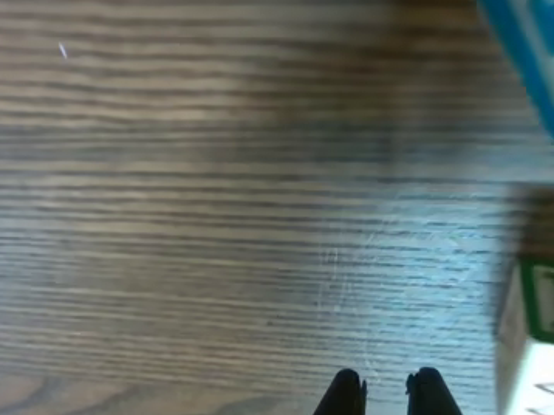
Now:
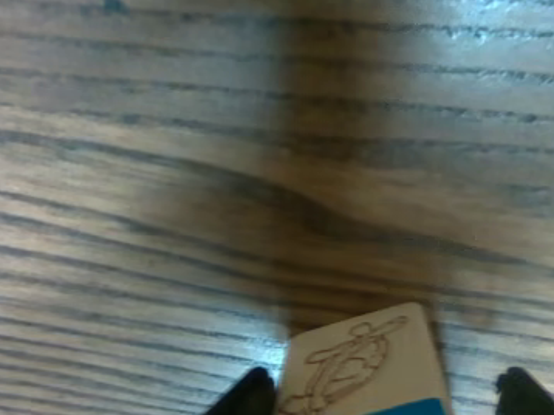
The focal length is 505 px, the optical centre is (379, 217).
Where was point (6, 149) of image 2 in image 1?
out of view
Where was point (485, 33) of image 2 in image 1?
out of view
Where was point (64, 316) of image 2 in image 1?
out of view
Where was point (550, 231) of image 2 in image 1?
out of view
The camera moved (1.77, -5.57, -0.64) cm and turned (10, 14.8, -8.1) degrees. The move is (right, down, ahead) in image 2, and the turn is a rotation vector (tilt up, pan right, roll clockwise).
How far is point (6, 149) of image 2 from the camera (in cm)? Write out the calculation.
Match in image 1: out of view, so can't triangulate
Depth by eye ~ 9.2 cm
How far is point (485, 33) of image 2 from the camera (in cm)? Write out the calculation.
Match in image 1: out of view, so can't triangulate
Depth by eye ~ 8.8 cm
